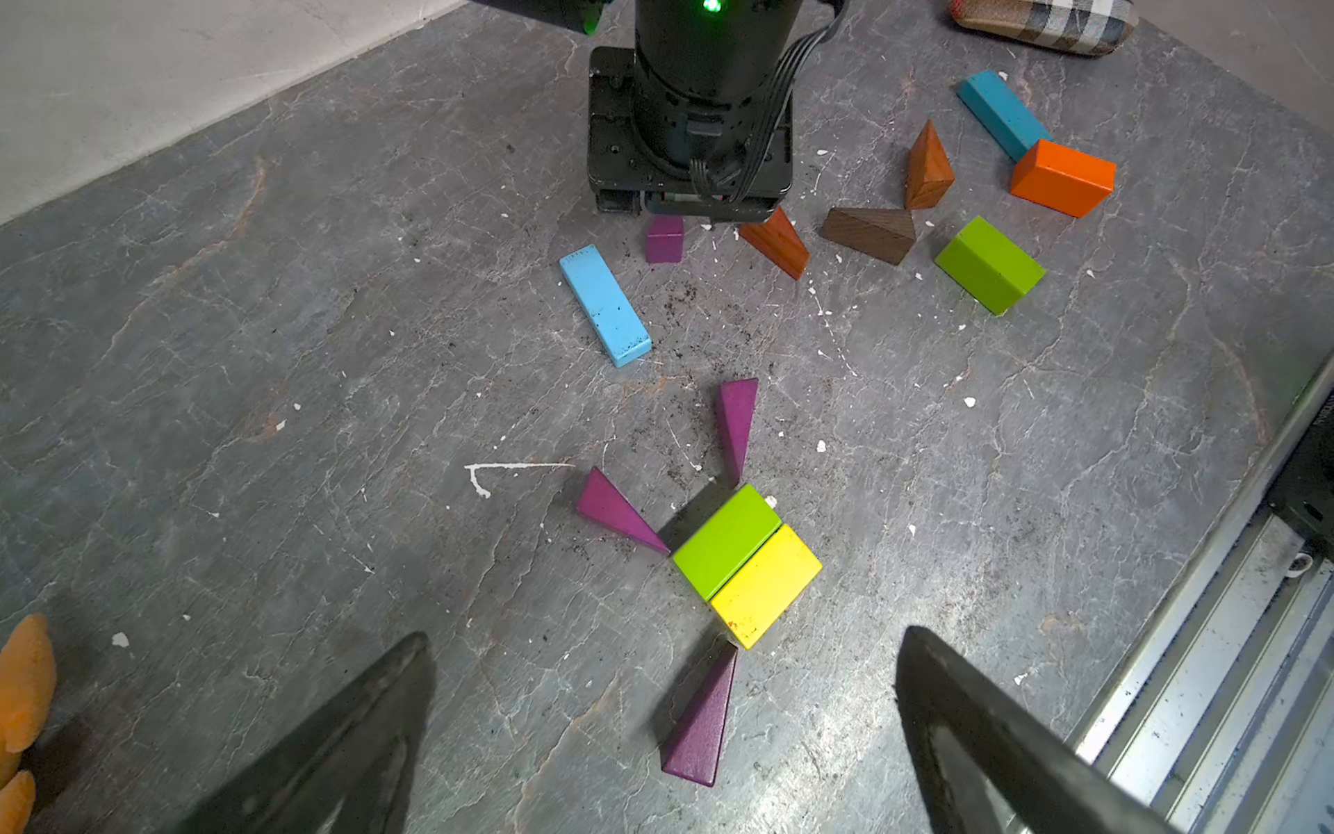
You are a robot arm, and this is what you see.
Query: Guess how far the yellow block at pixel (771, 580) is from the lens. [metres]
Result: Approximately 0.250 metres.
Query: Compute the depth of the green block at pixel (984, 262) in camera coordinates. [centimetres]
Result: That's 32.7 centimetres.
